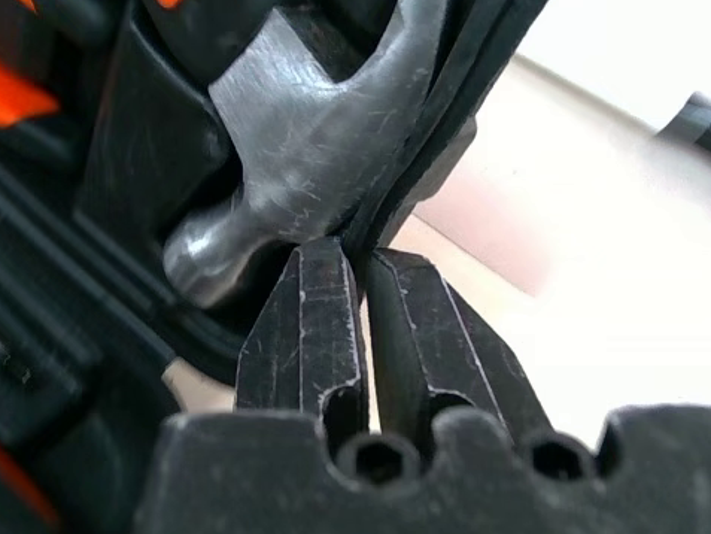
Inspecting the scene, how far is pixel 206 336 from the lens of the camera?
0.360 feet

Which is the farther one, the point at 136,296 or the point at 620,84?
the point at 620,84

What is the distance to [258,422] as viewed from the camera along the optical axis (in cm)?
4.1

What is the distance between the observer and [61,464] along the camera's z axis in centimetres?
12.6

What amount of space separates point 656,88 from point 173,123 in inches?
7.90

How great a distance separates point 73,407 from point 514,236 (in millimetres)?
137

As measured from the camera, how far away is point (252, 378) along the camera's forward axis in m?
0.060

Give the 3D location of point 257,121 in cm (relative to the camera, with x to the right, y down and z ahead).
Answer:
(-1.5, -2.2, 8.5)

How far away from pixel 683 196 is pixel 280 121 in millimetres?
187

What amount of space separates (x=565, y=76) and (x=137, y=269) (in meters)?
0.194

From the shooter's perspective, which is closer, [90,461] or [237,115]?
[237,115]

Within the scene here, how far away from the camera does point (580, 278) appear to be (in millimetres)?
185

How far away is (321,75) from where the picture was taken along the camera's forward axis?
7.9cm

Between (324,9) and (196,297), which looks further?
(196,297)

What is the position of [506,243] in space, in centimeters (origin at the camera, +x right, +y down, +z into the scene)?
(4.7, -0.7, 18.6)

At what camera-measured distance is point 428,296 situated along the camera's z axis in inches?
2.82

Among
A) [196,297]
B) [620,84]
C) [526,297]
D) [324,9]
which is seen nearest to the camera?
[324,9]

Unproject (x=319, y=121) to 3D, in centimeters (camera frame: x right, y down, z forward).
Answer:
(-0.5, -2.0, 8.1)

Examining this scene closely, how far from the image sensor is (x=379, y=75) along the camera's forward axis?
0.075m

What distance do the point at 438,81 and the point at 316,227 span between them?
0.029 metres

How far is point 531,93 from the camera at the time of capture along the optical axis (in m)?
0.232

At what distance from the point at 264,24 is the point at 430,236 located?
0.110 meters

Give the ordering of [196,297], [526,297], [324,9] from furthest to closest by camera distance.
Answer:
[526,297] → [196,297] → [324,9]
